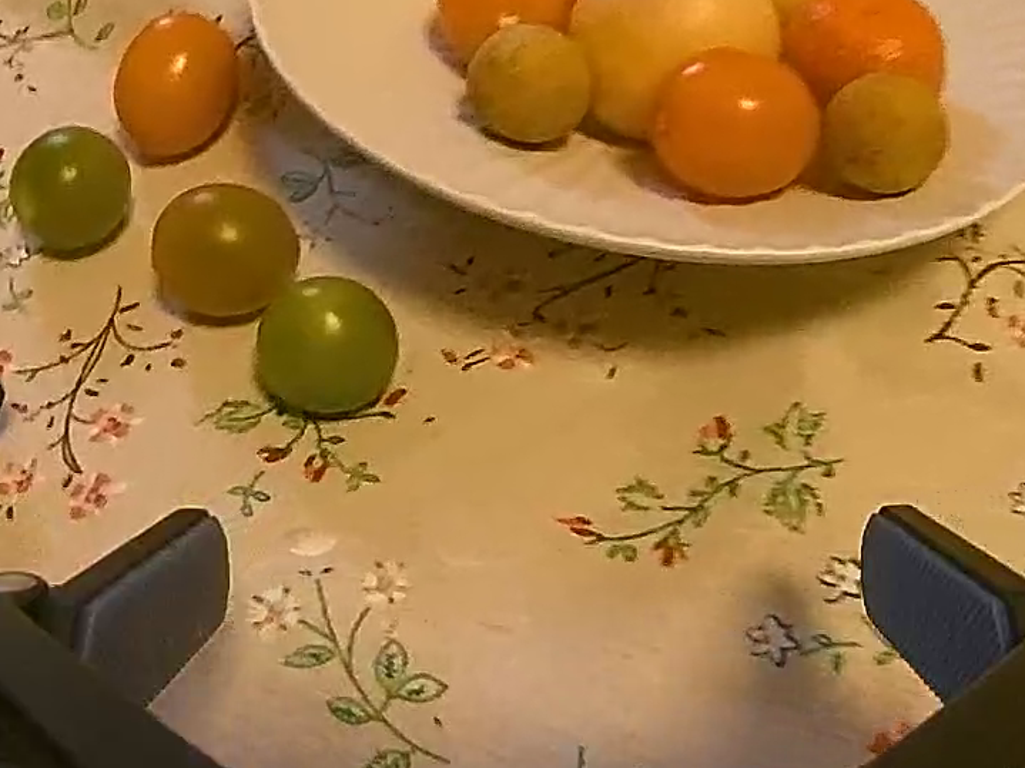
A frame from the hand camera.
Input: When the wrist drifts left in the image from above the orange at (739, 120), is it going away from or toward the green tomato at (327, 344)?
(a) toward
(b) away from
Output: (a) toward
Input: Suppose someone exchanges the positions of the fruit at (643, 16) and the green tomato at (327, 344); where would the fruit at (643, 16) sit relative to the green tomato at (327, 344) in the photo, right or left?
(a) right
(b) left
Output: (b) left
Input: With pixel columns counted from the left edge, is the centre column minus the orange at (739, 120)'s column positive or negative?
(a) negative
(b) positive
Output: (a) negative
Input: With y measured upward from the image's bottom edge, which of the orange at (739, 120) or the green tomato at (327, 344) comes first when sorting by y ascending?
(a) the orange
(b) the green tomato
Output: (b) the green tomato
Input: If a gradient fades the image to black at its bottom edge, which of the fruit at (643, 16) or the green tomato at (327, 344) would be dimmed more?
(a) the green tomato
(b) the fruit
Output: (a) the green tomato
